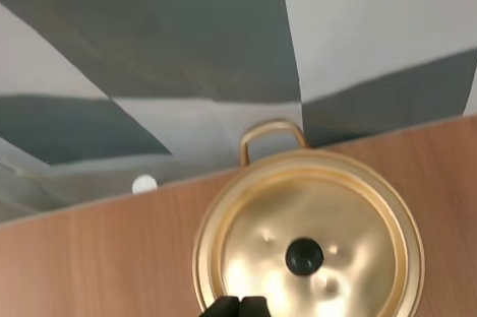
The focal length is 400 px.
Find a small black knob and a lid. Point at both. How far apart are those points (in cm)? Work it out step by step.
Small black knob: at (303, 256), depth: about 27.0 cm
Lid: at (310, 234), depth: about 29.8 cm
Offset across the image: about 1.5 cm
Depth offset = 29.8 - 27.0 = 2.8 cm
Total distance = sqrt(offset across the image^2 + depth offset^2) = sqrt(1.5^2 + 2.8^2) = 3.2 cm
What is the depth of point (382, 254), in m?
0.30
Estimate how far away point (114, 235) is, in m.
0.39
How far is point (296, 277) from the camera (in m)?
0.29
